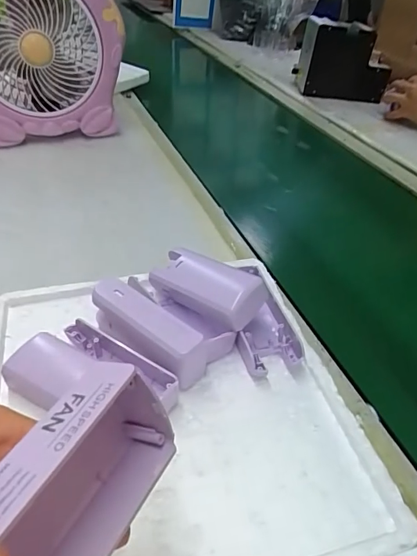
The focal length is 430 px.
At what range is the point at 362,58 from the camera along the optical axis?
920 millimetres

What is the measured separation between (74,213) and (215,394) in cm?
32.8

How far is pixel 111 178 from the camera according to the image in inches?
24.43

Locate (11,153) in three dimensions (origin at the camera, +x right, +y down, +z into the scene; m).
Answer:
(-0.302, -0.191, 0.657)

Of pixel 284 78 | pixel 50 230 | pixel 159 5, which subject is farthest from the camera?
pixel 159 5

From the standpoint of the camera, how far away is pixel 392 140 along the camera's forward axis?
787 mm

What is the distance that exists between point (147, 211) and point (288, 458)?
1.203ft

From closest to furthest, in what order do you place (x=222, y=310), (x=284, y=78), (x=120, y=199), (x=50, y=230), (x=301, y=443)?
(x=301, y=443), (x=222, y=310), (x=50, y=230), (x=120, y=199), (x=284, y=78)

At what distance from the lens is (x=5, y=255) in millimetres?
482

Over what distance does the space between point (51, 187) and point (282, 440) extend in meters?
0.46

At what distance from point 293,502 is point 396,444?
0.351 feet

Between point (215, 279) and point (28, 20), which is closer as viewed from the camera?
point (215, 279)

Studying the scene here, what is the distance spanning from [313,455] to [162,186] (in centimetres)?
41.7

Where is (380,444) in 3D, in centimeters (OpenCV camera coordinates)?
(12.7, 12.4, 31.9)

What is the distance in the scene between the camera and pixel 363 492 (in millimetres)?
274

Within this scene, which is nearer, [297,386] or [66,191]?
[297,386]

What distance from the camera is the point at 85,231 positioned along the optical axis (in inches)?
20.26

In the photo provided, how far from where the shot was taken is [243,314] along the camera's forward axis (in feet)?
1.11

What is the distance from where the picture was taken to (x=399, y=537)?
0.808 feet

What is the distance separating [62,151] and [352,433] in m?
0.58

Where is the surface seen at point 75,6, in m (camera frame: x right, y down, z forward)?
(-0.196, -0.400, 0.630)

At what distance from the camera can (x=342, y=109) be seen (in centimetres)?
89.4
